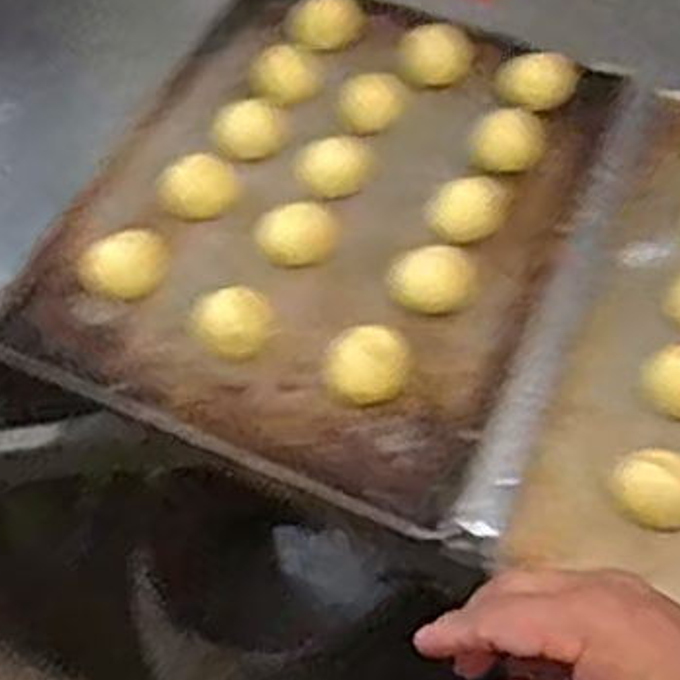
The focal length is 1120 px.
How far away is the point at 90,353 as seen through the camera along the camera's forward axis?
2.303 feet

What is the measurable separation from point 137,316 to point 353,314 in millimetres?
143

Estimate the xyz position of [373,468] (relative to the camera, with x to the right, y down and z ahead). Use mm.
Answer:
(20, 77, 682)

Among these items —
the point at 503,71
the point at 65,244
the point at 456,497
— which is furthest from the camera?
the point at 503,71

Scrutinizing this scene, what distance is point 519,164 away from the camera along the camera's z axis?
82.6 cm

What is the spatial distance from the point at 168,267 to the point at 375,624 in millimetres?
457

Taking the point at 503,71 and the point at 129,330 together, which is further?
the point at 503,71

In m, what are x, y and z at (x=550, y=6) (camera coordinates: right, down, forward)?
(0.215, -0.341, 1.157)

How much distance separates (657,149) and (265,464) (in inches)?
15.44

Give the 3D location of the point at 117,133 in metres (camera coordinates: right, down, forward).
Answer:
(-0.172, -0.160, 0.854)

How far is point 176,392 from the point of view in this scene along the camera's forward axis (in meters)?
0.69

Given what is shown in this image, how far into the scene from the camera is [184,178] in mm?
762

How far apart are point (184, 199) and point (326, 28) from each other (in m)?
0.22

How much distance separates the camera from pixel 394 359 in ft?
2.25

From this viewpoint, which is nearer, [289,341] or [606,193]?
[289,341]

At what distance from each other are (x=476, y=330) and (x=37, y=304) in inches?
11.38

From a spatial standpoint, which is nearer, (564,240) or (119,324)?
(119,324)

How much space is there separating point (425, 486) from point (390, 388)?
6.2cm

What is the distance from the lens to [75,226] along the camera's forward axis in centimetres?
77.1

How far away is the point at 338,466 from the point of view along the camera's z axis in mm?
681

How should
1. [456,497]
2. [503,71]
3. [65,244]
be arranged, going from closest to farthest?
[456,497] < [65,244] < [503,71]

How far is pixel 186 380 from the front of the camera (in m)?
0.70

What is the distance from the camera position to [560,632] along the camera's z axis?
0.47 meters
